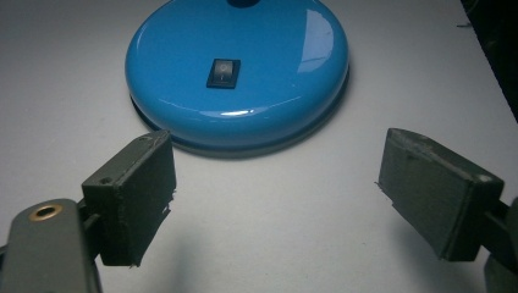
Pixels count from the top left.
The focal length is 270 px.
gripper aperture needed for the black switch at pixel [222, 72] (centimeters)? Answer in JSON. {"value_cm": 1.4}
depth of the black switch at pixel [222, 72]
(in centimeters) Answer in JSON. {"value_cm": 14.0}
